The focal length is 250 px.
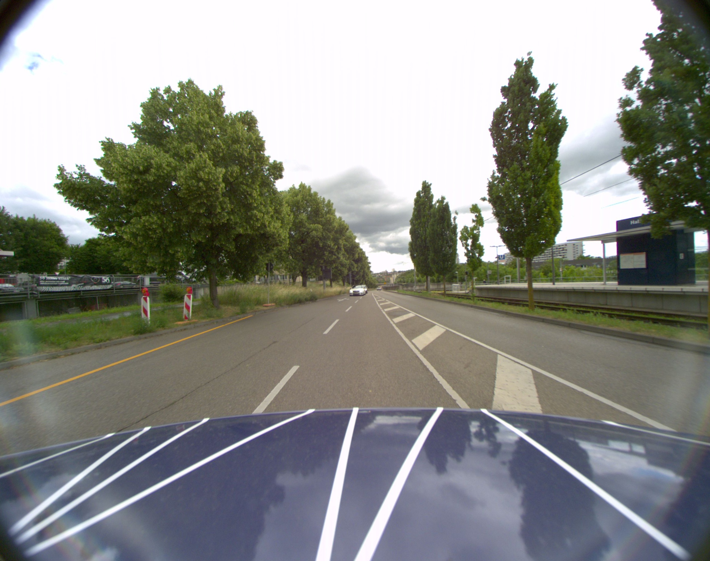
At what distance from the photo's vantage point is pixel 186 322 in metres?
9.97

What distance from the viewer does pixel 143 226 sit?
9114 mm

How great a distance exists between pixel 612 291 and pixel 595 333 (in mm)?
8861

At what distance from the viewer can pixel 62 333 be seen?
7147mm

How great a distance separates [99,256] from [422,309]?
2621 inches

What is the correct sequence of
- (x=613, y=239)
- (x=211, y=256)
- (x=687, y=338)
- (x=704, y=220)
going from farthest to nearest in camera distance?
(x=613, y=239) → (x=211, y=256) → (x=687, y=338) → (x=704, y=220)

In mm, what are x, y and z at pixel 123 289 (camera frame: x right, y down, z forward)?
(-17449, 490, 18669)

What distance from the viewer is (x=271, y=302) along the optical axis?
17256mm

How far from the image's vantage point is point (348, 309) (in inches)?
605

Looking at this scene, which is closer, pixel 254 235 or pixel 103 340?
pixel 103 340

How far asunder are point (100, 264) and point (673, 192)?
250 ft

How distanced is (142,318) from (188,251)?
3252mm

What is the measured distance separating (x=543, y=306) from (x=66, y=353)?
21.8m

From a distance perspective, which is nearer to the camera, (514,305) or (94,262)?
(514,305)

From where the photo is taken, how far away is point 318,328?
9.40 meters

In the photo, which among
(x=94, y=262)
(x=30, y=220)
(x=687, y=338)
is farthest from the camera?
(x=94, y=262)

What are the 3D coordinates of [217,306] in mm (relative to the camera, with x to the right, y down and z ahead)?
(-7347, 1195, 13156)

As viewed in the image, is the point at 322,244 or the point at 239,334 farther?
the point at 322,244

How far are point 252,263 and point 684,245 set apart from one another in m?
21.9

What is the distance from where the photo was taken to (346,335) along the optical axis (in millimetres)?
7894

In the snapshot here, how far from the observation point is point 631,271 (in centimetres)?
1368

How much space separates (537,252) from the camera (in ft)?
34.6

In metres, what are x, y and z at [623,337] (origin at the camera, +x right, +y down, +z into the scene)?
(6.60, 1.34, 6.16)
